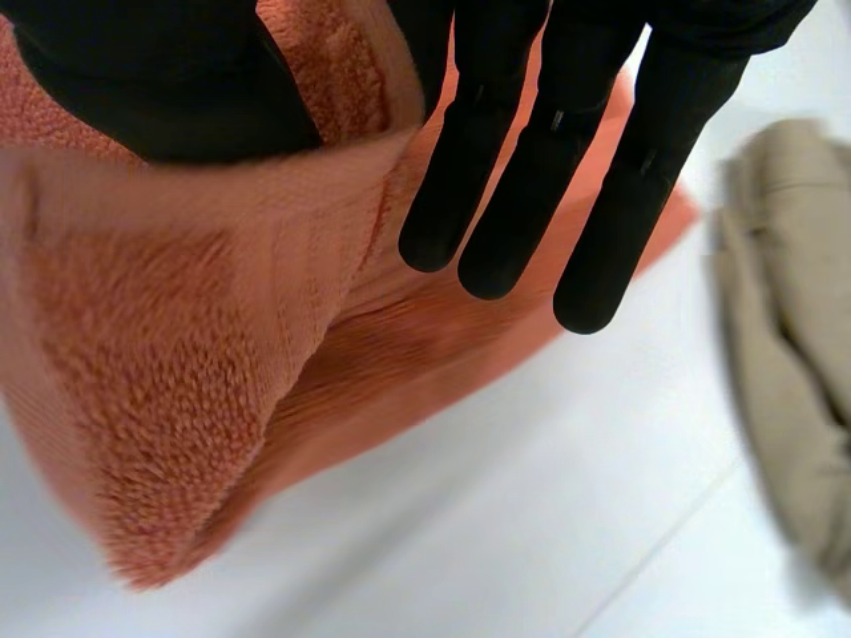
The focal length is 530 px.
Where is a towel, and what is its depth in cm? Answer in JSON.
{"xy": [785, 255], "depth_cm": 26.5}
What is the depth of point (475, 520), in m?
0.217
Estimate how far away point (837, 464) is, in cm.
25.9
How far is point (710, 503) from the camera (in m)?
0.259
